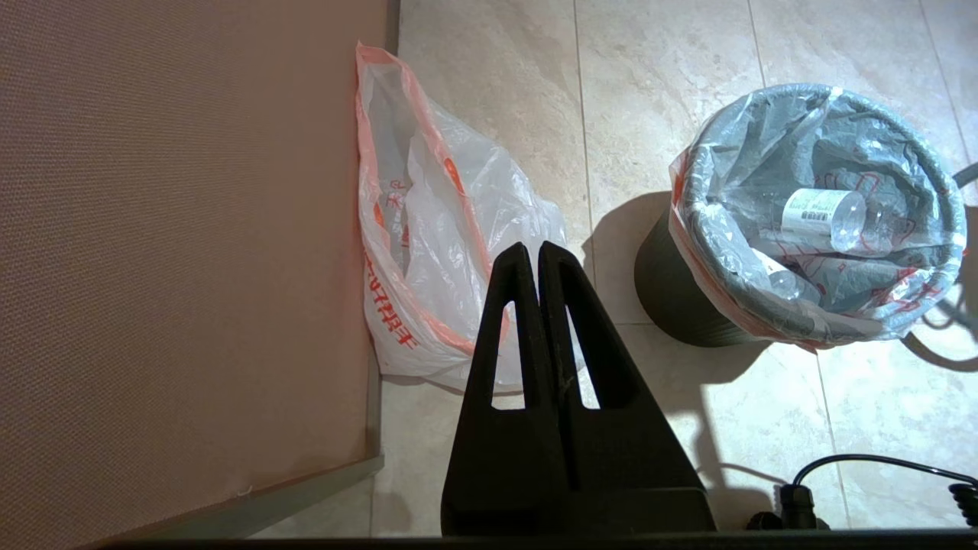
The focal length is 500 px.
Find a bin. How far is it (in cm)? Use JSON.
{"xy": [673, 294], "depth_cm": 60.0}
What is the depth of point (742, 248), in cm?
44.3
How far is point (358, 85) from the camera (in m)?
0.534
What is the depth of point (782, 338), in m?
0.434
